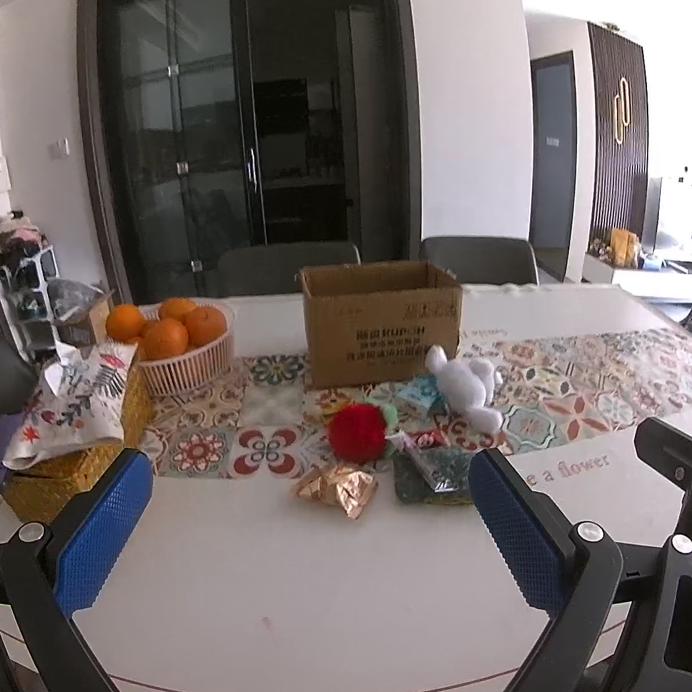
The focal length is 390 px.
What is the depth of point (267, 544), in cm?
35.8
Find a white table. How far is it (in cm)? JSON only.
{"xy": [289, 604], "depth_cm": 29.5}
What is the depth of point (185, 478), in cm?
44.5
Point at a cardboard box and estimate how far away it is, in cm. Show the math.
Pixel: (380, 324)
Edges: (305, 328), (461, 316)
Apparent size = √((461 - 305)² + (328 - 316)²) = 156 px
True size ≈ 23.3 cm
Depth = focal length · true size / apparent size = 390 · 23.3 / 156 = 58.2 cm
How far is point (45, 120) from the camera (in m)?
1.36
